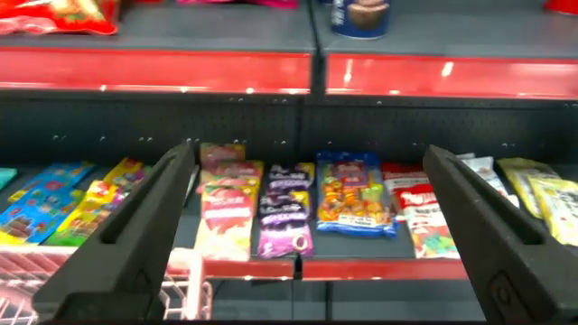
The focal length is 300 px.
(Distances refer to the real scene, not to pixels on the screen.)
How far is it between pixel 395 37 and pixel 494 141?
614mm

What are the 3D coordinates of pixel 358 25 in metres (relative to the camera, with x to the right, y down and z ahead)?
(0.073, -0.150, 0.307)

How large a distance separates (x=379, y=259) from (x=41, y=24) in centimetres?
61.2

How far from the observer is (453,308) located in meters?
0.920

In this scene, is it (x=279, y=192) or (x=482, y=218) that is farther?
(x=279, y=192)

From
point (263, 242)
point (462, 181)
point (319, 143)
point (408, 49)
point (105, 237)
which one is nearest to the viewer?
point (105, 237)

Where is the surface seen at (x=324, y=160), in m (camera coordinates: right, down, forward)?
(0.088, -0.019, 0.723)

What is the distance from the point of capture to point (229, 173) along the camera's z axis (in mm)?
705

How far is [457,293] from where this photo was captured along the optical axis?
950mm

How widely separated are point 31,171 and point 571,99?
3.482 ft

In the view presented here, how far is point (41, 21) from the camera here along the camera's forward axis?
0.295m

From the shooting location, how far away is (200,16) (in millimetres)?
373

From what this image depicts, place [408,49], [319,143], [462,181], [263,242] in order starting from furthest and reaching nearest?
[319,143], [263,242], [408,49], [462,181]

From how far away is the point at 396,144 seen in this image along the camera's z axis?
2.482 ft

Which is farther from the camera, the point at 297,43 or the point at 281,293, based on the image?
the point at 281,293

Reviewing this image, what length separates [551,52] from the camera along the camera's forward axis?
290 mm

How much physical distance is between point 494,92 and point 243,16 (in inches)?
11.96

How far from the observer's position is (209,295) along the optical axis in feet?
1.211

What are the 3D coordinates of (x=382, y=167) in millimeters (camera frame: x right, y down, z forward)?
(241, -2, 755)

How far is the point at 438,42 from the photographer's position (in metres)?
0.308

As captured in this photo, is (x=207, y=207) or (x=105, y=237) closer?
(x=105, y=237)

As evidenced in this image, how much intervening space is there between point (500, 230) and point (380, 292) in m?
0.968

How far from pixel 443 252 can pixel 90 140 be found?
85.2 cm
